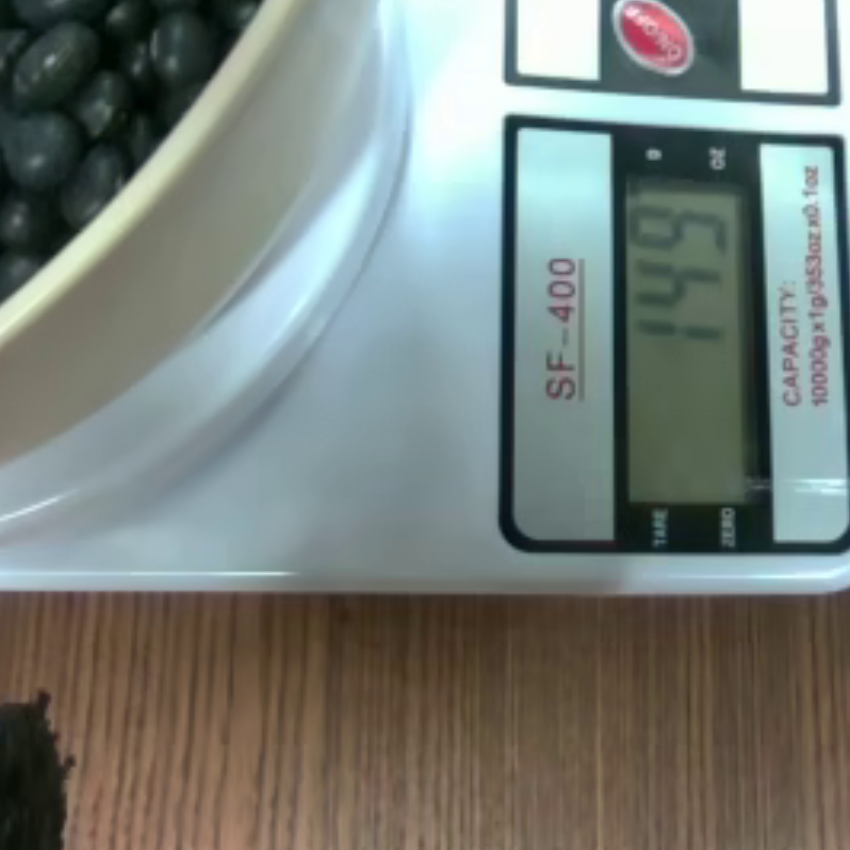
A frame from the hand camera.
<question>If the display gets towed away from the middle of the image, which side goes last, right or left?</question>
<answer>left</answer>
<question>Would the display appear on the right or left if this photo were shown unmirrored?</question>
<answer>right</answer>
